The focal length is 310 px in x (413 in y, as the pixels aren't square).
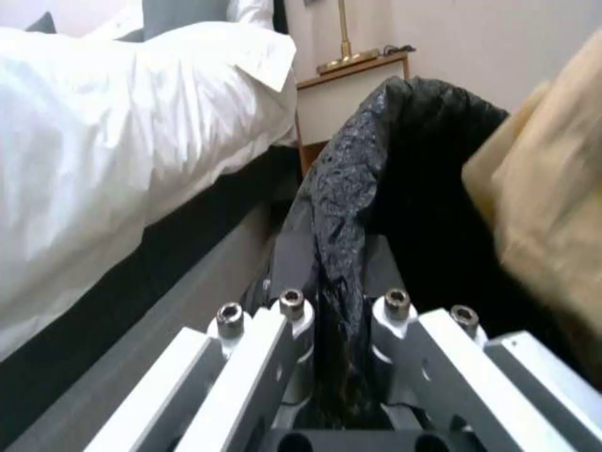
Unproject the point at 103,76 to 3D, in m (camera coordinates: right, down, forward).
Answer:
(-0.305, -0.175, 0.464)

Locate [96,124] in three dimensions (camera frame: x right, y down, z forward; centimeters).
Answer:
(-28.9, -11.1, 42.6)

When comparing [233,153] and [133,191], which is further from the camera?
[233,153]

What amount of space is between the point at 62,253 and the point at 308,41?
1177mm

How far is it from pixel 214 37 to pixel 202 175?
14.76 inches

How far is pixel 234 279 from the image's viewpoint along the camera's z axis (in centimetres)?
82.5

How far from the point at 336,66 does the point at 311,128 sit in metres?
0.171

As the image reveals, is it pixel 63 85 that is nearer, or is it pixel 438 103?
pixel 438 103

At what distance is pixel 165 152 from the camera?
528 millimetres

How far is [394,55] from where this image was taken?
932mm

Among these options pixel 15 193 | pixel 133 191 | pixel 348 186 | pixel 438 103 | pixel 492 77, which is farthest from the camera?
pixel 492 77

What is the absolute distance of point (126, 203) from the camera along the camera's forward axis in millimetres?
452

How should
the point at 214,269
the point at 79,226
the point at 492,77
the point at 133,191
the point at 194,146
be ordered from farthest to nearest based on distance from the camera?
the point at 492,77 > the point at 214,269 > the point at 194,146 > the point at 133,191 > the point at 79,226

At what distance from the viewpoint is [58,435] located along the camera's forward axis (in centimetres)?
39.1

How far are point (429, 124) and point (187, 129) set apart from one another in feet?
1.718

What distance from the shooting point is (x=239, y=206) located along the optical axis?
0.878 meters

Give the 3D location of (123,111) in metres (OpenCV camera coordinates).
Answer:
(-0.276, -0.136, 0.467)

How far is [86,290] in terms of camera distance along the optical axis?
42.0cm

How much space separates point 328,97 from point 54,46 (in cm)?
75.6

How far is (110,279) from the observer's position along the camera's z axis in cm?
47.5

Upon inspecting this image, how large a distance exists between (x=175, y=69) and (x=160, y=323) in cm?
37.6

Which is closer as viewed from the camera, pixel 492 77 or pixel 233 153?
pixel 233 153

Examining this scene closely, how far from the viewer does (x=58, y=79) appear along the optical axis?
0.404 m
